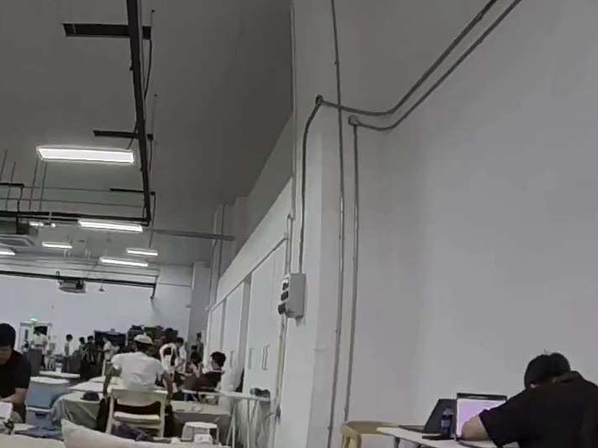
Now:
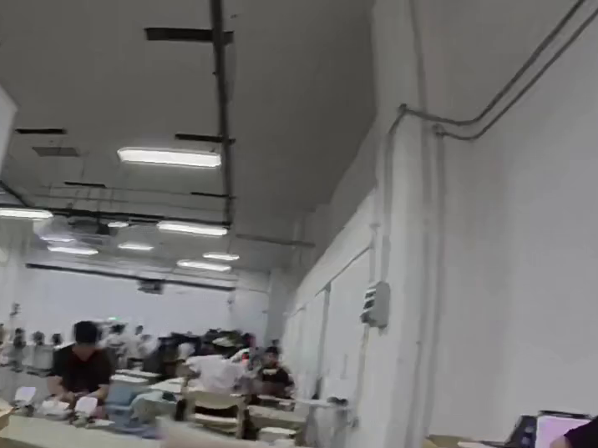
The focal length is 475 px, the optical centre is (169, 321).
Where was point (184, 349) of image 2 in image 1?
[108, 347]
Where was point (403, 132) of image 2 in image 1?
[319, 124]
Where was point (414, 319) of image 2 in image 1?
[331, 309]
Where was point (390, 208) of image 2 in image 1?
[306, 200]
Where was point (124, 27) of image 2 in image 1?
[43, 24]
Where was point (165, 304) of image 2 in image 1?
[87, 302]
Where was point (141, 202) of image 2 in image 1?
[60, 200]
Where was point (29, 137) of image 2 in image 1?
out of view
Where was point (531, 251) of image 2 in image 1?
[446, 239]
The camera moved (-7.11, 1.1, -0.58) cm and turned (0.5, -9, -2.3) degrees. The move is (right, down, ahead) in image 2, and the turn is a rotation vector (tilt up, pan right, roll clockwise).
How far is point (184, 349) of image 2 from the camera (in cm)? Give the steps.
Same point in image 1: (108, 347)
Lens distortion: small
Corrected for the turn = (108, 347) rotated by (-0.5, 9, 2.3) degrees = (182, 350)
Disparity in x = 182 - 184 = -2 px, too small to triangulate
Depth by eye ≈ 733.2 cm
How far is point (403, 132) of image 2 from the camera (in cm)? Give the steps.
Same point in image 1: (319, 124)
Lens distortion: too large to triangulate
Depth by eye ≈ 371.2 cm
